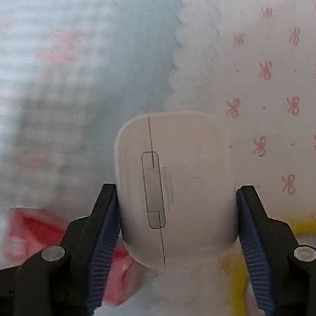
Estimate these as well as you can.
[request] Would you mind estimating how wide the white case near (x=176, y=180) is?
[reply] about 4.2 centimeters
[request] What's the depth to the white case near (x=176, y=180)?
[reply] about 10.4 centimeters
